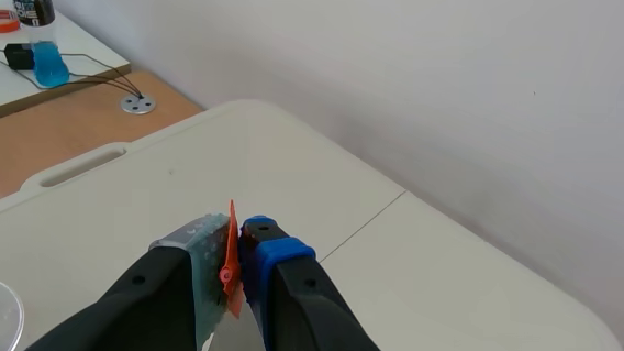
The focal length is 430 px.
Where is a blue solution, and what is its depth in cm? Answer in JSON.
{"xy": [51, 73], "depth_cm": 91.2}
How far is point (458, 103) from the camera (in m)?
0.57
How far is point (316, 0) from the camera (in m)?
0.64
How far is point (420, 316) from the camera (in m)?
0.41
